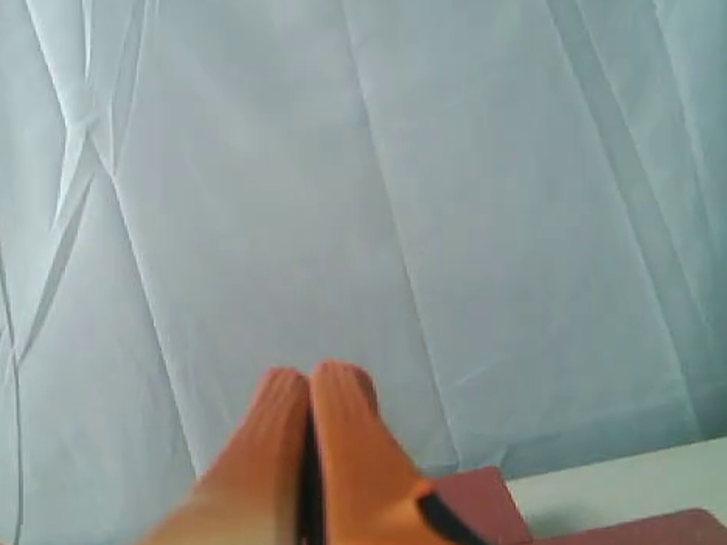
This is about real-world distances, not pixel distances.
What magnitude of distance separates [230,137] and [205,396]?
25.2cm

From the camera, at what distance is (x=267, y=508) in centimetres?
7.8

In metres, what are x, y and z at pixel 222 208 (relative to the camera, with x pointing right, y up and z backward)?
(-0.133, 0.060, -0.714)

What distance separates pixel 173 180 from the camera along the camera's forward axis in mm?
711

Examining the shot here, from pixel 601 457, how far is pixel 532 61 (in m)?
0.371

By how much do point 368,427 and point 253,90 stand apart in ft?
2.081

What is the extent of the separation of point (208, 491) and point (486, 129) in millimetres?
646

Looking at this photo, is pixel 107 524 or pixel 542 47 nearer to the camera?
pixel 542 47

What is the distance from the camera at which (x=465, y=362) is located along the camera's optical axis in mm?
734

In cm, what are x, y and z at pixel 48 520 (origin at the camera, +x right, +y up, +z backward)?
(-31.5, -24.8, -77.4)

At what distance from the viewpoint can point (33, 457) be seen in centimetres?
76.2

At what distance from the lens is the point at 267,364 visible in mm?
739

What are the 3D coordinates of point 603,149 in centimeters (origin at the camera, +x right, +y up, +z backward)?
(21.4, 11.0, -69.6)

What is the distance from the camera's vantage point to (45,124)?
2.311 ft

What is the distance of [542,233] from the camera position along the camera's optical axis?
0.711 meters

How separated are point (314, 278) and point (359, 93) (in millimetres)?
178

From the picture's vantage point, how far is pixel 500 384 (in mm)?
736

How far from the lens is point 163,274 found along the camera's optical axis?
0.727 meters

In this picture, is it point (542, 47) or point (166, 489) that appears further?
point (166, 489)

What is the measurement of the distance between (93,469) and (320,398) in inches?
28.80

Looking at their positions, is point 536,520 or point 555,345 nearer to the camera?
point 536,520
